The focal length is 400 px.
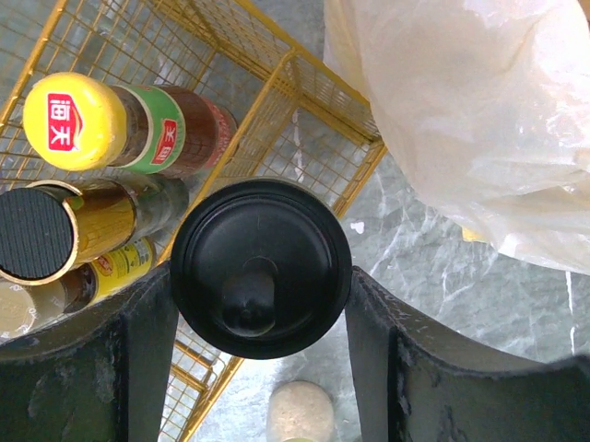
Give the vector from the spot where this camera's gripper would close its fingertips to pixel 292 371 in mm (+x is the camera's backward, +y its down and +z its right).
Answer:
(-230, 126, 9)

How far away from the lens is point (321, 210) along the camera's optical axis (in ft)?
0.44

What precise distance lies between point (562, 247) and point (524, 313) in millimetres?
210

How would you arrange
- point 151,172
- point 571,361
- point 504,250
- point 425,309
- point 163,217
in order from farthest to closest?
1. point 425,309
2. point 163,217
3. point 504,250
4. point 151,172
5. point 571,361

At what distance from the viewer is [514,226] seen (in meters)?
0.20

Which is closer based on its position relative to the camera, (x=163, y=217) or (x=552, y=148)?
(x=552, y=148)

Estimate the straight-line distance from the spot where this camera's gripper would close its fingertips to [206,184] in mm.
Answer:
78

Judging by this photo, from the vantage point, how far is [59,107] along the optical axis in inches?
5.07

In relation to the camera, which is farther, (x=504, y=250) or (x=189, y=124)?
(x=504, y=250)

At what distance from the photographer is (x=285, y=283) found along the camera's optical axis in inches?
5.30

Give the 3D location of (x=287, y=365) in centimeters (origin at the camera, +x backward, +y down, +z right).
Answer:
(-37.8, 13.8, -0.8)

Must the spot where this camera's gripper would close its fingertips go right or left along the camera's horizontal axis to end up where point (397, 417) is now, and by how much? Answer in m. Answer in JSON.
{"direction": "right", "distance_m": 0.033}

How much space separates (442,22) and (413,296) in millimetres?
291

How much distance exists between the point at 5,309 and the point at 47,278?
0.148ft

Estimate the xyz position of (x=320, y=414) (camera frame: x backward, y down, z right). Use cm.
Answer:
(-36.6, 17.9, 2.3)

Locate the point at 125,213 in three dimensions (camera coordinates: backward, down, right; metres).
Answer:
(-0.205, -0.004, -0.089)

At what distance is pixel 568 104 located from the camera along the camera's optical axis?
0.336 feet

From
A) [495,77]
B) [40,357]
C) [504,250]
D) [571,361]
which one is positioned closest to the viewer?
[571,361]

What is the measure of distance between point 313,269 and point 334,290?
10 millimetres

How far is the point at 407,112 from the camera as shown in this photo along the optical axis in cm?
14.2

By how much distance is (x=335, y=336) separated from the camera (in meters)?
0.37

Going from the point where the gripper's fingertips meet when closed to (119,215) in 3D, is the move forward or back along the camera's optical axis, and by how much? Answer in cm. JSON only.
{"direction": "forward", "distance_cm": 4.8}

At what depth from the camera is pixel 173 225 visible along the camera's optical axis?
346 mm

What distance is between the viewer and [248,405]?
15.14 inches

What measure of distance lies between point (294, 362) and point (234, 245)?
0.28 meters

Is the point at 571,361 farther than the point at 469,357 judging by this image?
No

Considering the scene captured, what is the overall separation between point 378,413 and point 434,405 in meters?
0.04
